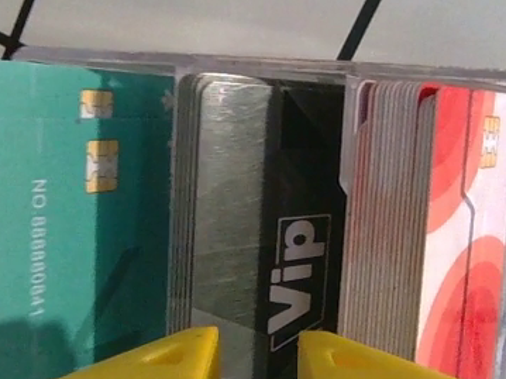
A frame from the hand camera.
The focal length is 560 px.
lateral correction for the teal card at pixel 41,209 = 4.1 centimetres to the left.
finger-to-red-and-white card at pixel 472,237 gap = 5.1 centimetres.
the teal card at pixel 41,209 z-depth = 10.7 centimetres.
